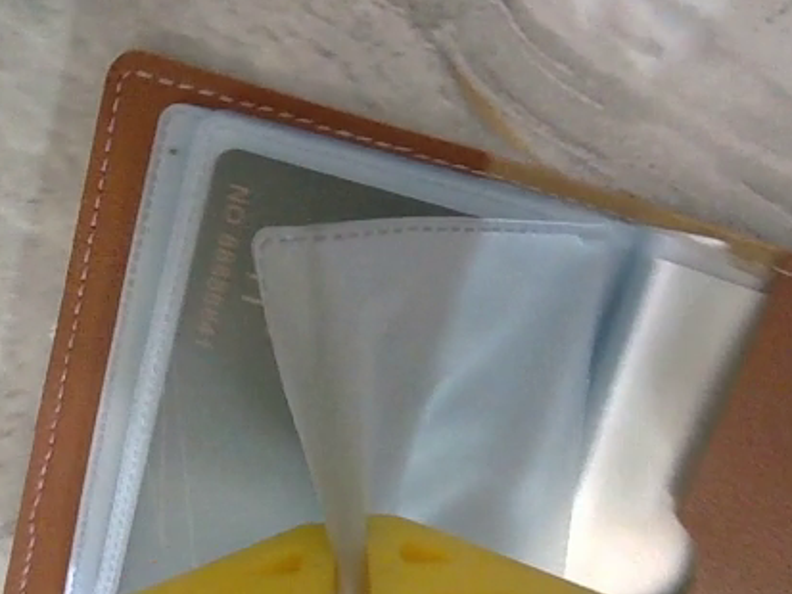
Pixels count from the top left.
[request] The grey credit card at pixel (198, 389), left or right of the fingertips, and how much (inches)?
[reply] 1.0 inches to the left.
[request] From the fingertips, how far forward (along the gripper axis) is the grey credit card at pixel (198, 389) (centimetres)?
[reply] Approximately 3.5 centimetres.
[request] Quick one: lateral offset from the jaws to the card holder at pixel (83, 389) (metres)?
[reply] 0.045 metres to the left.
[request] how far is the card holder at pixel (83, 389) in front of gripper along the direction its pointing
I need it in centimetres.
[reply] Approximately 3.8 centimetres.
